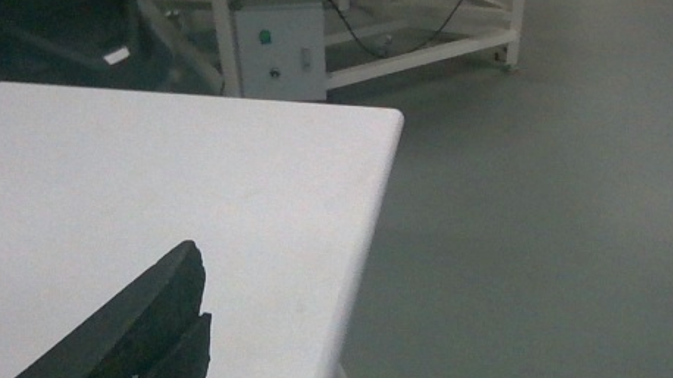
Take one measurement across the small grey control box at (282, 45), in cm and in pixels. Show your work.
True span ≈ 25.2 cm
Edges: (237, 47), (323, 44)
Span in pixels = sqrt((323 - 237)^2 + (47 - 44)^2) = 86 px
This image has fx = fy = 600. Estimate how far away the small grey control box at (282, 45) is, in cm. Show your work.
Depth = focal length * true span / span in pixels = 600 * 25.2 / 86 = 175.8 cm
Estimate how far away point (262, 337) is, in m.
0.391
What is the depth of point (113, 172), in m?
0.558
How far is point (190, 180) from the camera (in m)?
0.546
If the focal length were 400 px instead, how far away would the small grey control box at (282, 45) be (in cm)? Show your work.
Depth = focal length * true span / span in pixels = 400 * 25.2 / 86 = 117.2 cm
